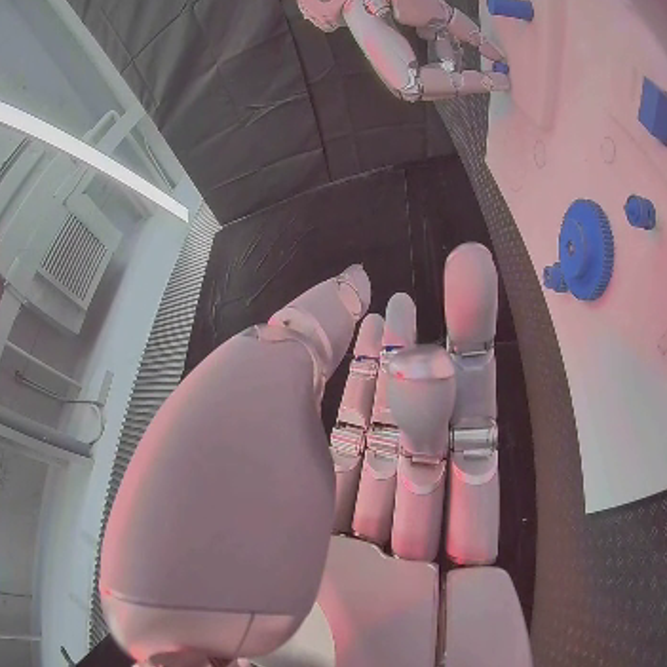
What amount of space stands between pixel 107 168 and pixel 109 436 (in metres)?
1.25

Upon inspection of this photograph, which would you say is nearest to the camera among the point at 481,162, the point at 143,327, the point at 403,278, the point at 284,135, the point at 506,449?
the point at 481,162

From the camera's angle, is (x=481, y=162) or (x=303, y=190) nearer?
(x=481, y=162)

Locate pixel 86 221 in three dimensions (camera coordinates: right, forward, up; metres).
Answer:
(-1.731, 1.276, 0.747)

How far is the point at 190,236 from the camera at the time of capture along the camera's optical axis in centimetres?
152.3

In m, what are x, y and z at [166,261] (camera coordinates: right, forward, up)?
(-1.133, 1.531, 0.441)

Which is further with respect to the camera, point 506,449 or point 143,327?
point 143,327

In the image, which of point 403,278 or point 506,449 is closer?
point 506,449

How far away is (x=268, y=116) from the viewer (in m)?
1.00

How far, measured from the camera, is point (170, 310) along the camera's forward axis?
1.26 meters

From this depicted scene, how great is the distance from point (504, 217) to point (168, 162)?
3.09m

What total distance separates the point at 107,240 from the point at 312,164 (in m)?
1.64

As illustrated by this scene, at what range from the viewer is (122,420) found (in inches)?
41.45

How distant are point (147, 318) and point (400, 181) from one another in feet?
4.99

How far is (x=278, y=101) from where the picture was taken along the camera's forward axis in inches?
37.49

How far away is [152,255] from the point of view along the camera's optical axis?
164.0 centimetres

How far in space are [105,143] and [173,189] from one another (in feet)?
2.87

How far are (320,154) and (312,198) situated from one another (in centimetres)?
17.4

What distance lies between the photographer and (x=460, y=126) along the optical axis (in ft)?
1.42

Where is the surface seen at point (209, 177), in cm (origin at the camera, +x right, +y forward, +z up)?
(-62.1, 118.5, 68.0)

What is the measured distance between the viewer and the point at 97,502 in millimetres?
881

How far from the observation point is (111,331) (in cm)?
141.0

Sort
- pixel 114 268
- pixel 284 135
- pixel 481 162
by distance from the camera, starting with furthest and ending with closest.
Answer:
pixel 114 268, pixel 284 135, pixel 481 162
